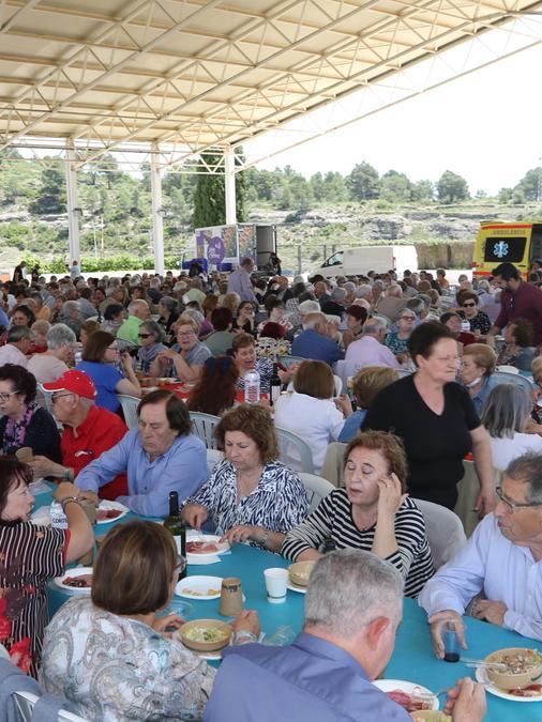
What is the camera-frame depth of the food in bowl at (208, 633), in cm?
224.8
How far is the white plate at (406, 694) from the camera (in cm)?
195.6
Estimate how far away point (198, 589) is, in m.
2.615
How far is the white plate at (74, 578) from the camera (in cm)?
272.1
